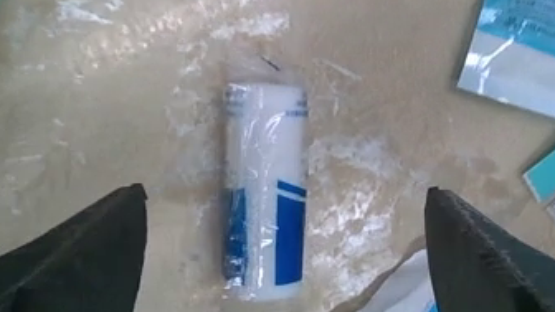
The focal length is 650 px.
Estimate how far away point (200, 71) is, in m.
0.264
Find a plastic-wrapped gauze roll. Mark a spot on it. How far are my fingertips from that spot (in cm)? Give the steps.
Where the fingertips would meet: at (283, 202), depth ≈ 14.8 cm
Plastic-wrapped gauze roll: at (266, 114), depth ≈ 24.5 cm
Forward = object depth - fingertip depth = 24.5 - 14.8 = 9.7 cm
Right of the fingertips ≈ -1.2 cm
Down from the fingertips ≈ -1.7 cm
Total distance = √(forward² + right² + down²) = √(9.7² + (-1.2)² + (-1.7)²) = 9.9 cm
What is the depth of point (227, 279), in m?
0.249
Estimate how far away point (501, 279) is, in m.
0.091
